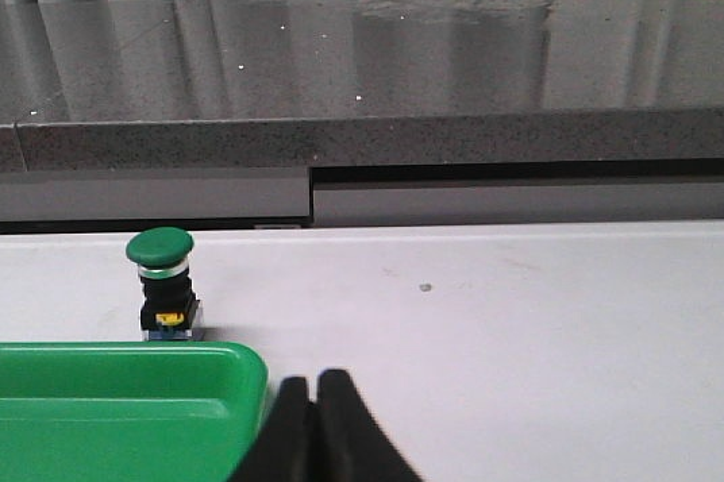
Input: To put the green button @ (158, 247) at the image centre by sliding the object itself, should it move right or left?
Output: right
Input: Which direction, left or right, in the camera's frame, would you tell someone to slide the green button @ (158, 247) so it sits level with the gripper side to side?
Output: right
